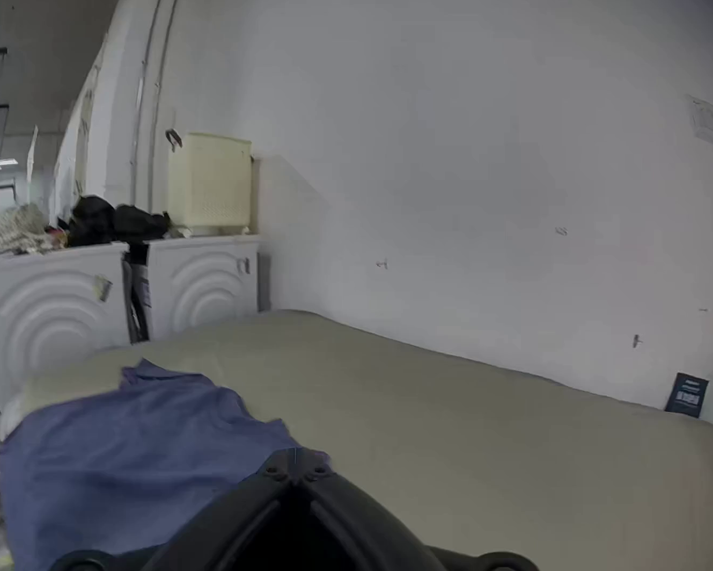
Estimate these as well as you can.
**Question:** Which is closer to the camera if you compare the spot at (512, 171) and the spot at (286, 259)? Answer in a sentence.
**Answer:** Between the spot at (512, 171) and the spot at (286, 259), the lens is nearest to the spot at (512, 171).

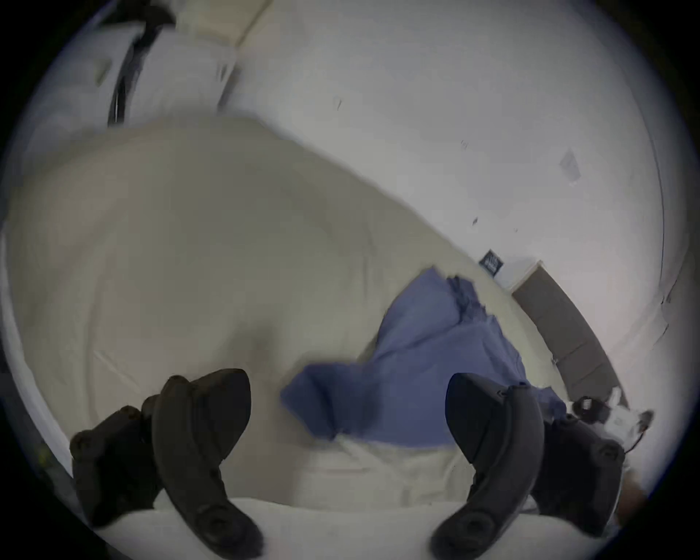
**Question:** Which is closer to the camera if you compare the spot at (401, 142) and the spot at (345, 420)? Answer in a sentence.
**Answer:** Between the spot at (401, 142) and the spot at (345, 420), the lens is nearest to the spot at (345, 420).

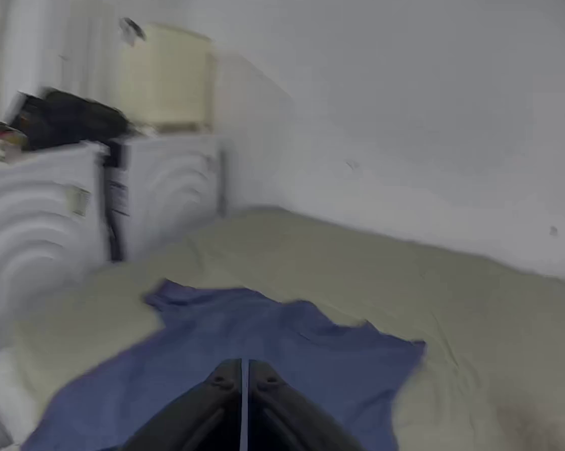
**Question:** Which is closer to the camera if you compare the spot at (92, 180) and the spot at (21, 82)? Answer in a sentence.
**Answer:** Between the spot at (92, 180) and the spot at (21, 82), the lens is nearest to the spot at (92, 180).

